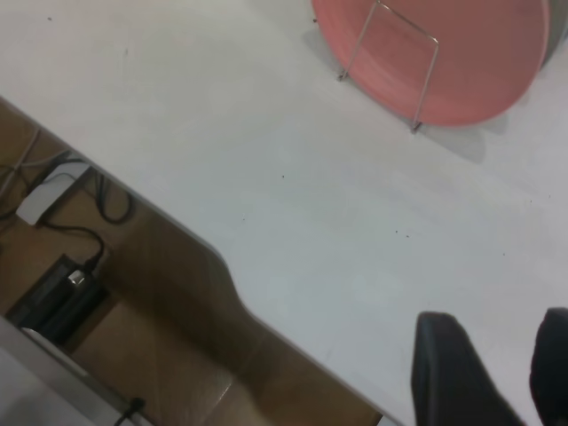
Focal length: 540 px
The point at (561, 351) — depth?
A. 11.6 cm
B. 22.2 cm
A
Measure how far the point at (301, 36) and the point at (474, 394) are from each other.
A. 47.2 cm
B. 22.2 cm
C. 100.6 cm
A
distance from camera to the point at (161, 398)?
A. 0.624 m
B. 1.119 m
B
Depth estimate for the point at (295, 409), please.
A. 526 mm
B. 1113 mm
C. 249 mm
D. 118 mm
B
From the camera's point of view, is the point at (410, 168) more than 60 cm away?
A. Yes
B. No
B
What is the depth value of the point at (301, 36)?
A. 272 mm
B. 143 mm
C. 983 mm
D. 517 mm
D
